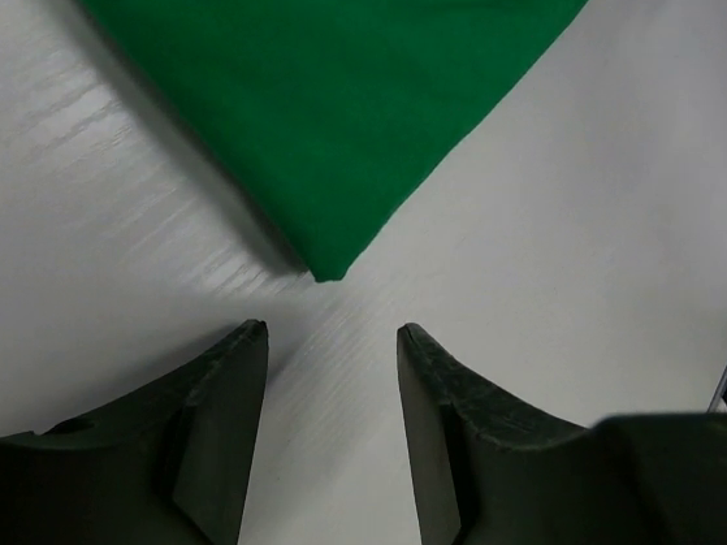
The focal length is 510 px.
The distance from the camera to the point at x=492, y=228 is 0.22 m.
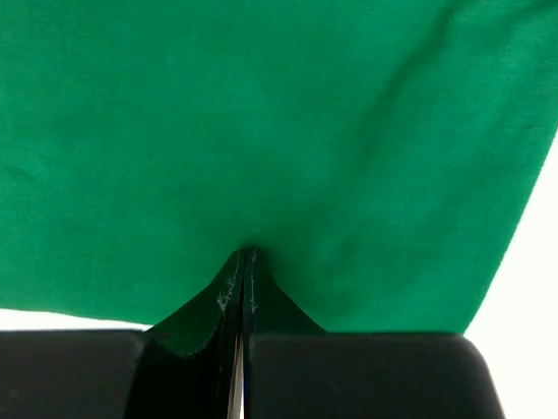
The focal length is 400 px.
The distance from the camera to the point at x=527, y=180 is 0.14 m.
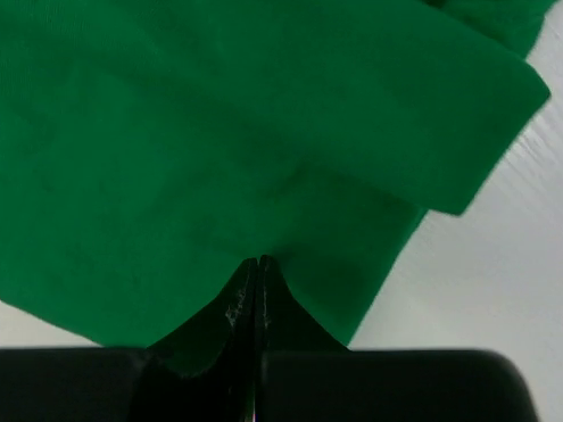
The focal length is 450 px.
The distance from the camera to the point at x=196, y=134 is 0.15 m.
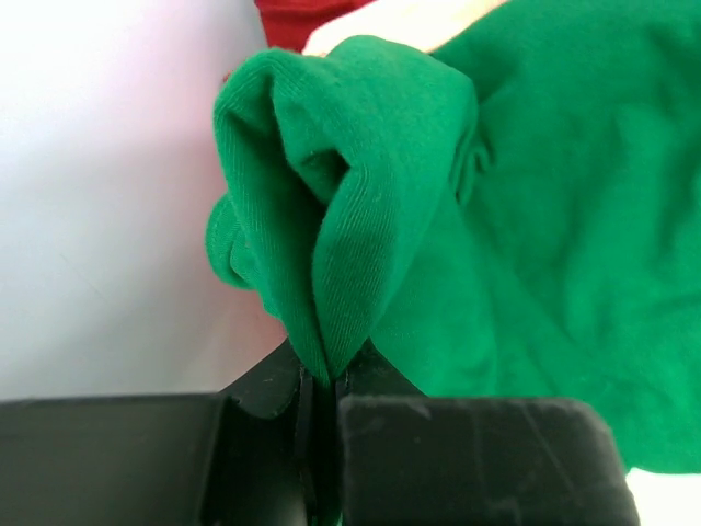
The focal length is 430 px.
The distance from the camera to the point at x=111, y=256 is 0.17 m.
